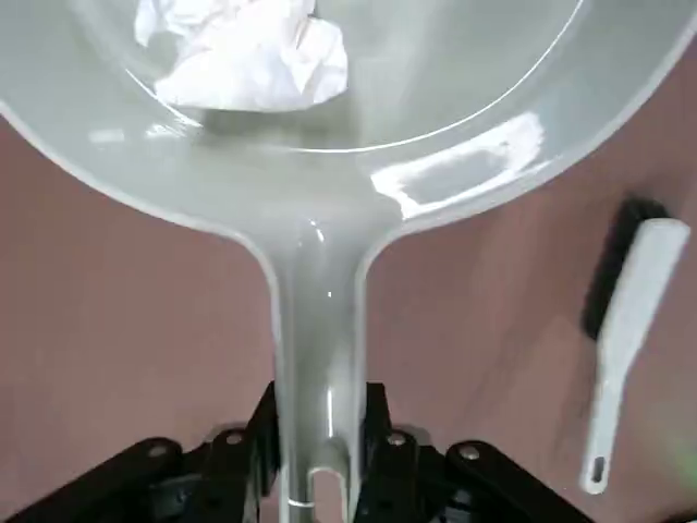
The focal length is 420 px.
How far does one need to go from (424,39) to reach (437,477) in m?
0.136

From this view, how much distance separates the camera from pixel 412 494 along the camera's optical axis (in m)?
0.082

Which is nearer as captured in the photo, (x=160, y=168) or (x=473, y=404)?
(x=160, y=168)

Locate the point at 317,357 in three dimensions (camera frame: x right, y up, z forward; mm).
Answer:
(-10, -28, 132)

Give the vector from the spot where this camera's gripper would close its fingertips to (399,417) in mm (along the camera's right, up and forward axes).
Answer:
(69, -138, 373)

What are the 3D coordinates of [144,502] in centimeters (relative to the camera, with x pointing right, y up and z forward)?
(-4.8, -5.5, 9.7)

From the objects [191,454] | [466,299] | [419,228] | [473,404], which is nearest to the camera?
[191,454]

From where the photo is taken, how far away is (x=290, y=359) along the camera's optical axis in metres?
0.128

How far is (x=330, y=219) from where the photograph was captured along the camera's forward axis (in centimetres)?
13.8

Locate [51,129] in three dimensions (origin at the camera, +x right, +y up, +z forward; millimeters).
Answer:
(-84, 39, 118)

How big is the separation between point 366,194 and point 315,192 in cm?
1.8

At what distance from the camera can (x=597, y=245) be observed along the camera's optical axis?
1.345 ft

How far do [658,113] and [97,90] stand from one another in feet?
1.384

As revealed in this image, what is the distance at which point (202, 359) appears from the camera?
0.511m

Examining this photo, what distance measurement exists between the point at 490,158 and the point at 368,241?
48mm

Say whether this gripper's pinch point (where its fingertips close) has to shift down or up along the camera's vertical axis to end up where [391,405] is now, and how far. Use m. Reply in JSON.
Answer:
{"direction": "down", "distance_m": 0.121}

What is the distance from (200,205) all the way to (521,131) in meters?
0.104

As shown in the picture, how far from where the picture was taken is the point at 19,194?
453 millimetres

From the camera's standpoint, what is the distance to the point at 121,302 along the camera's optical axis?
0.497m

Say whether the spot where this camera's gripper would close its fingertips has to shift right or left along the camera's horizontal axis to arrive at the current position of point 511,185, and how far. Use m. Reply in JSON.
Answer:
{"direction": "right", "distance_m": 0.056}

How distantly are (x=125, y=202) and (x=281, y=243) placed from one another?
4.6 cm

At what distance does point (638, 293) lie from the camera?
37.8cm

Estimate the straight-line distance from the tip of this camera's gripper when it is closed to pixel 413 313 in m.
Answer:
0.322

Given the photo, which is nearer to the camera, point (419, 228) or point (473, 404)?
point (419, 228)

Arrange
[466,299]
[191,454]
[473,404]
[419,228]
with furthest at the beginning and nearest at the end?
1. [473,404]
2. [466,299]
3. [419,228]
4. [191,454]

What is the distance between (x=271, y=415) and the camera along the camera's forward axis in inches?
4.96

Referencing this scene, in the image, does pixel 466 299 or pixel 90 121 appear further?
pixel 466 299
